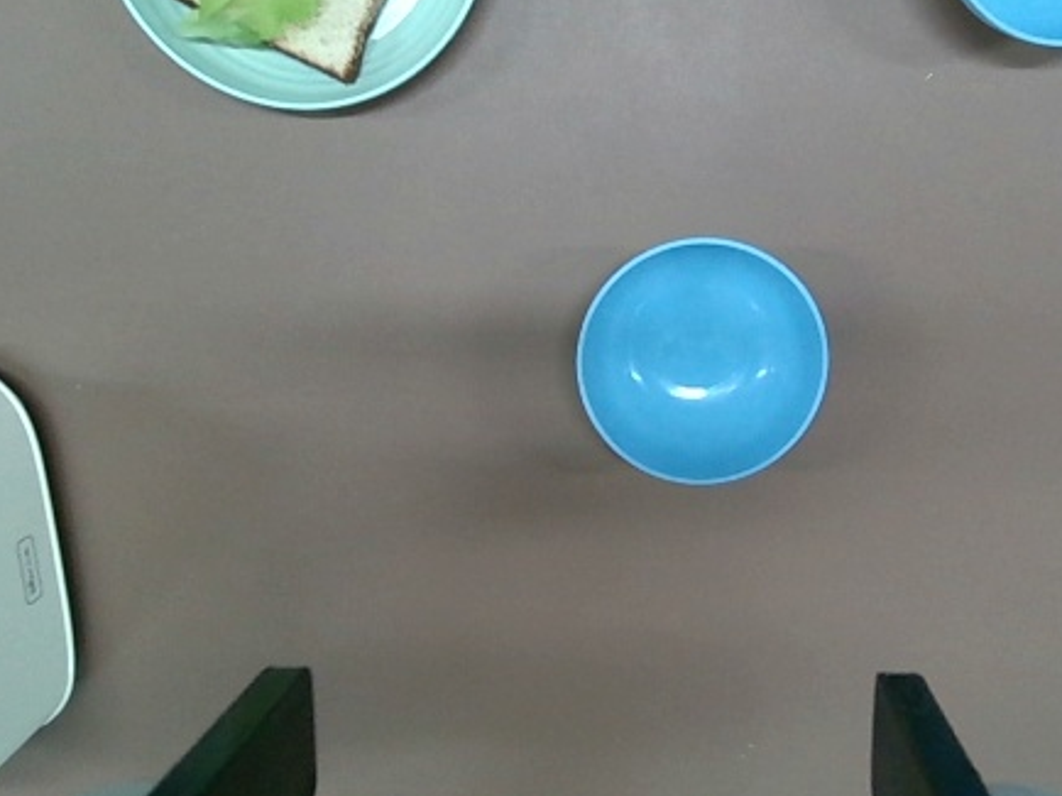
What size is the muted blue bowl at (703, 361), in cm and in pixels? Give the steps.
Actual size ≈ 13.6 cm
Edge pixels: (576, 361), (830, 361)
Size in pixels = 830 − 576 = 254 px
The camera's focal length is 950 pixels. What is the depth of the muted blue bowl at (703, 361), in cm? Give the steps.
Distance = focal length × actual size / size in pixels = 950 × 13.6 / 254 = 50.9 cm
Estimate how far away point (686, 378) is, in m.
0.55
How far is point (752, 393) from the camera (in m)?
0.54
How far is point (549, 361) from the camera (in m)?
0.55
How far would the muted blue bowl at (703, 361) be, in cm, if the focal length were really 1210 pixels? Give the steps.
Distance = focal length × actual size / size in pixels = 1210 × 13.6 / 254 = 64.8 cm
